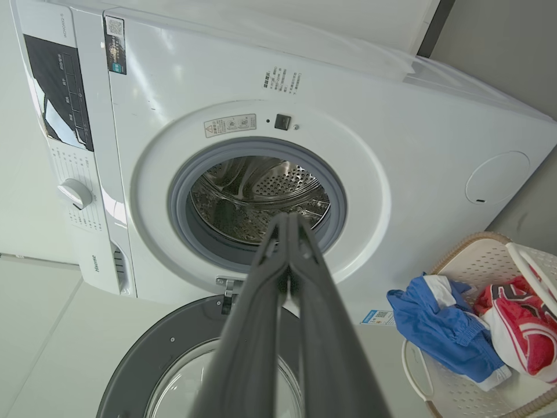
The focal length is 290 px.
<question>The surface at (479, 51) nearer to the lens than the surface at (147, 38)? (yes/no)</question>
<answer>No.</answer>
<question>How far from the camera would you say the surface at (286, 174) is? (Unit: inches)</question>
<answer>37.0</answer>
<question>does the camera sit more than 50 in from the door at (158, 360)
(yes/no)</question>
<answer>No.</answer>
